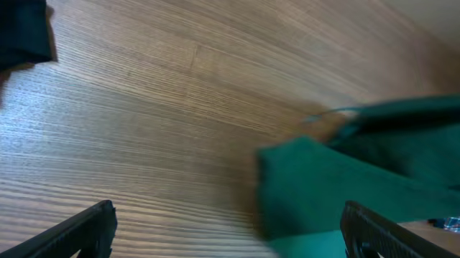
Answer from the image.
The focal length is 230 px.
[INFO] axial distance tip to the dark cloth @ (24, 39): 7.1 inches
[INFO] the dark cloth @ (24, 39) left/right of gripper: left
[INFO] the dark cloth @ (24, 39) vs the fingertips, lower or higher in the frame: higher
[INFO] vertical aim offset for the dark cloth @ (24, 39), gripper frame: 2.0 inches up
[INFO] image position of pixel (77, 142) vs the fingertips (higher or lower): higher
